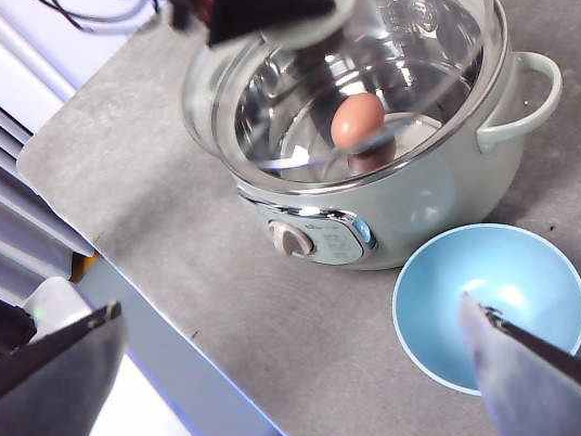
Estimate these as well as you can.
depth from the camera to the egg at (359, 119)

I'd say 41.2 cm.

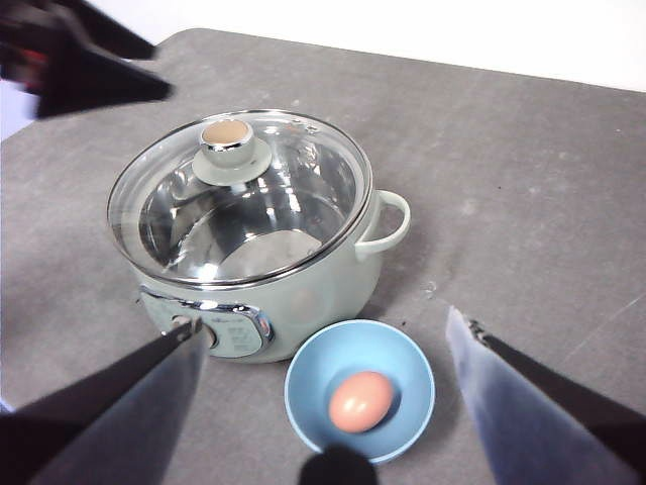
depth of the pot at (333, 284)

I'd say 38.3 cm.

